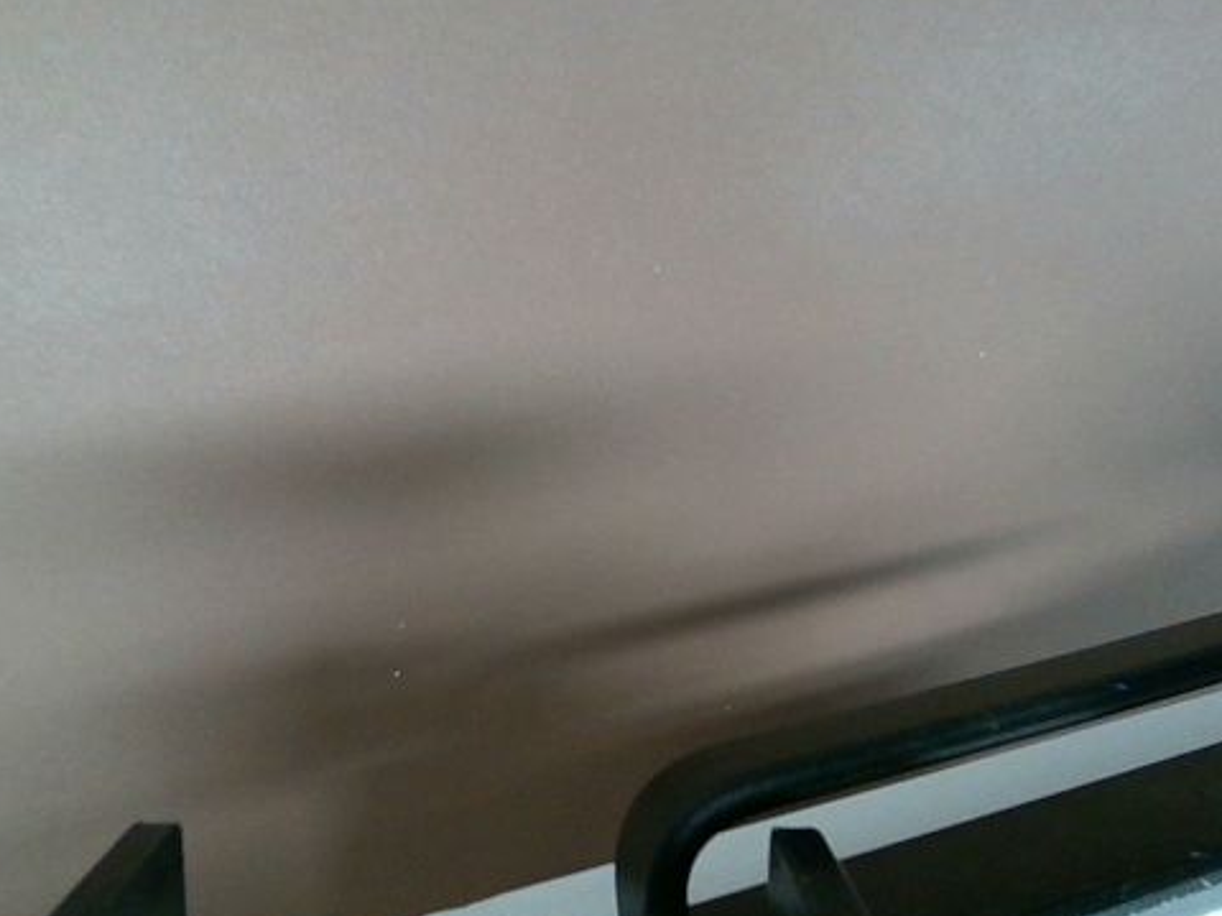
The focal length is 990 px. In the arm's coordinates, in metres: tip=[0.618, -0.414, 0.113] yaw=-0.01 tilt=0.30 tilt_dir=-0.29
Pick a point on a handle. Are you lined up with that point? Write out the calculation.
Handle: at (725, 784)
Going straight down, the gripper lands at: (378, 632)
Gap right in the picture ≈ 0.034 m
Gap up in the picture ≈ 0.017 m, ignoring height (the point only appears below the landing spot because of the viewpoint)
Picture right, in the arm's axes = (cos(yaw), sin(yaw)) = (cos(-0.01), sin(-0.01)) = (1.000, -0.010)
Picture up, in the arm's axes = (-sin(yaw), cos(yaw)) = (0.010, 1.000)
Move = gap right × picture right + gap up × picture up = 0.034 × (1.000, -0.010) + 0.017 × (0.010, 1.000) = (0.034, 0.017) m
Target = tip + move = (0.618, -0.414) + (0.034, 0.017) = (0.652, -0.397) m
Length of the move = √(0.034² + 0.017²) = 0.038 m
Lined up (within 0.02 m)? 0.038 ≥ 0.02, so no
